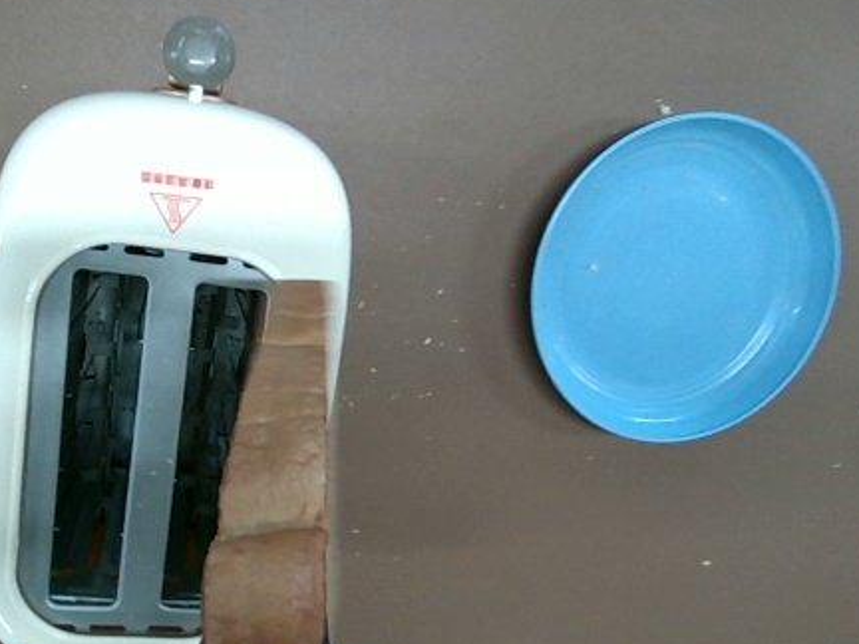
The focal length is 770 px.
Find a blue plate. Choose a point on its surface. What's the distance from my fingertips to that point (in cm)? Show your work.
Where the fingertips would meet: pixel (272, 620), depth ~ 16.4 cm
Blue plate: pixel (687, 279), depth ~ 47.2 cm
Ahead = object depth - fingertip depth = 47.2 - 16.4 = 30.8 cm
Right of the fingertips ~ 23.6 cm
Down from the fingertips ~ -9.3 cm
Total distance = sqrt(ahead**2 + right**2 + down**2) = sqrt(30.8**2 + 23.6**2 + (-9.3)**2) = 39.9 cm
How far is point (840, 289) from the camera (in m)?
0.503
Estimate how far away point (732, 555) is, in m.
0.539
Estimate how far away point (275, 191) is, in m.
0.264
